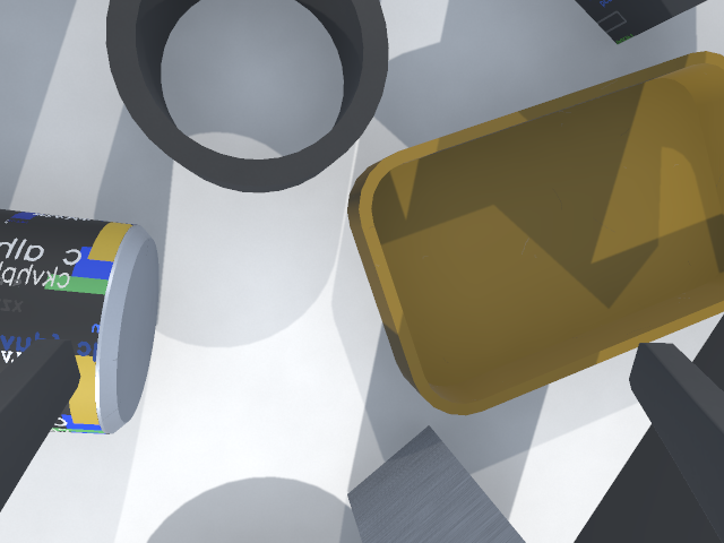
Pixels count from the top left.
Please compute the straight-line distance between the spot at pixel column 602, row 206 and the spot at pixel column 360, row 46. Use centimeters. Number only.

14.0

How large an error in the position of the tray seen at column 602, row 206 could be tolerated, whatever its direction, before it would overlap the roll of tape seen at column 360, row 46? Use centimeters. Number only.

1.3

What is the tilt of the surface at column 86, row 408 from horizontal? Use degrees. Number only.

32

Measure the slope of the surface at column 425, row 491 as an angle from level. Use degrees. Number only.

90

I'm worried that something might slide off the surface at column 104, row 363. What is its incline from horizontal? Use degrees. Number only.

44

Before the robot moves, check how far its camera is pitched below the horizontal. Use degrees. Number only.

79

